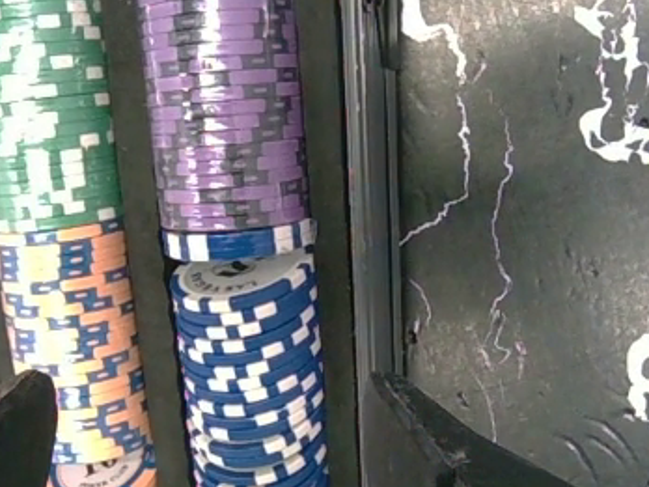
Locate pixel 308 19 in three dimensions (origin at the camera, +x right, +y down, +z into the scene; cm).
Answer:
(-0.4, -5.3, 19.8)

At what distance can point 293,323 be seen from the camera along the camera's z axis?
0.670ft

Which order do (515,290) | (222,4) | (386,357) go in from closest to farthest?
(222,4), (386,357), (515,290)

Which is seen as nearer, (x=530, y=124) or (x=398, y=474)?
(x=398, y=474)

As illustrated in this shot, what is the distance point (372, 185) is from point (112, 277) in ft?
0.241

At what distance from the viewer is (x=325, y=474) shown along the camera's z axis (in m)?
0.222

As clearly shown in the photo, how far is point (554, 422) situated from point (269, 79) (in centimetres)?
14.3

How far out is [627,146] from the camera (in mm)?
236

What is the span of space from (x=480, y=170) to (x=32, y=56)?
0.130m

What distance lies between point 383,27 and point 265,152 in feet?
0.170

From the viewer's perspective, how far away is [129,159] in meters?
0.214

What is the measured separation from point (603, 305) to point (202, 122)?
0.133m

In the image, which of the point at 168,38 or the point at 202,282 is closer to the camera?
the point at 168,38

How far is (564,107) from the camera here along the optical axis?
23.8 centimetres

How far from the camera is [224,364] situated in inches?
7.99

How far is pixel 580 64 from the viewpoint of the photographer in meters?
0.234

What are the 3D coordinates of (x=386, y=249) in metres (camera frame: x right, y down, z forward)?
(0.017, 0.002, 0.230)

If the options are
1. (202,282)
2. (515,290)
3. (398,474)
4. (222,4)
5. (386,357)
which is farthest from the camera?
(515,290)

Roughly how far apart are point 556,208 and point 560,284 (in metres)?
0.023

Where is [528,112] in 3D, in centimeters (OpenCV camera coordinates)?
(5.7, -3.7, 24.0)

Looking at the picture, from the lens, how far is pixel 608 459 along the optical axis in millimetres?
256

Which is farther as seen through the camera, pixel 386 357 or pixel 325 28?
pixel 386 357

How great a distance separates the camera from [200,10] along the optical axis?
18.5cm
